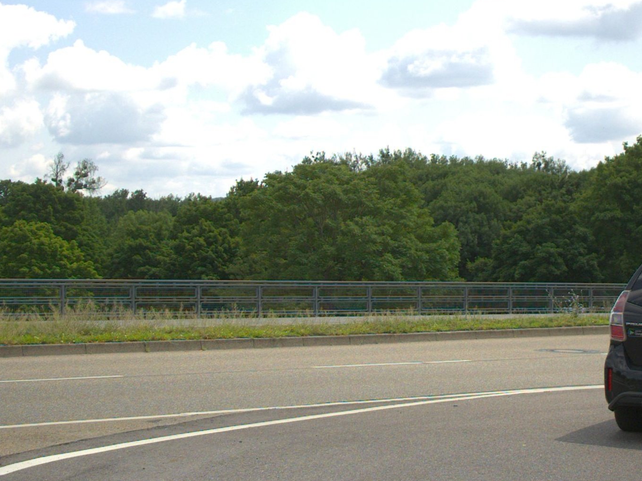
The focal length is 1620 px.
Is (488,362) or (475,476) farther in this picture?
(488,362)

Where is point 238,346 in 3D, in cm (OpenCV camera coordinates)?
(-119, 151, 2333)

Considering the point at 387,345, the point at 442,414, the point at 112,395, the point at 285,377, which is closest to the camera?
the point at 442,414

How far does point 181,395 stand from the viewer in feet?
51.3

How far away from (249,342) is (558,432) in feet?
35.9

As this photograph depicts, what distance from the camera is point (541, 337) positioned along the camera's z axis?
91.1 ft

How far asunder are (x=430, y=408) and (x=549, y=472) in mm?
3878

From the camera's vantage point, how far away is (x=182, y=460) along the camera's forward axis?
420 inches

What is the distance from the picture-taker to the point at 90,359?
68.2 feet

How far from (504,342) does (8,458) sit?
660 inches

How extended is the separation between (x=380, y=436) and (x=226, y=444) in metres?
1.41

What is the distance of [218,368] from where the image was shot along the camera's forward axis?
1939 cm

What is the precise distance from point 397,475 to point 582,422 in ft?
12.8

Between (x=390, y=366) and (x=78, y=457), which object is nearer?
(x=78, y=457)

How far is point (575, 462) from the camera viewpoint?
11485mm

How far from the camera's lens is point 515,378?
18663 millimetres

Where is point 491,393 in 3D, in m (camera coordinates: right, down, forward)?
(1.73, 1.54, 16.46)

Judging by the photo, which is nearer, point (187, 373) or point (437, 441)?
point (437, 441)

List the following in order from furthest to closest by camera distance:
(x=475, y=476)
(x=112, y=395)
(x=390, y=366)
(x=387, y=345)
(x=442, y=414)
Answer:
(x=387, y=345)
(x=390, y=366)
(x=112, y=395)
(x=442, y=414)
(x=475, y=476)

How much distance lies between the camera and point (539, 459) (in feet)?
37.5

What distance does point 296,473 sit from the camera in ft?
34.2

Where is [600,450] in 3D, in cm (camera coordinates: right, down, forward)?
(208, 156, 1209)

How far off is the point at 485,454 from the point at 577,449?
787 millimetres
